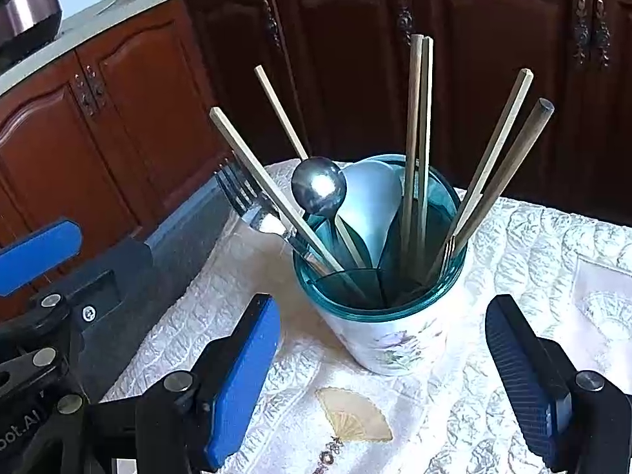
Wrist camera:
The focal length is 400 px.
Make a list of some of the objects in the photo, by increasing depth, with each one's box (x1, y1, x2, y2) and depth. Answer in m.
- wooden chopstick: [455, 98, 555, 253], 0.165 m
- wooden chopstick: [429, 68, 534, 274], 0.187 m
- metal fork: [215, 158, 327, 275], 0.216 m
- white floral cup: [293, 155, 467, 376], 0.254 m
- wooden chopstick: [399, 34, 424, 275], 0.262 m
- metal spoon: [291, 157, 366, 268], 0.279 m
- white spoon: [337, 160, 402, 267], 0.305 m

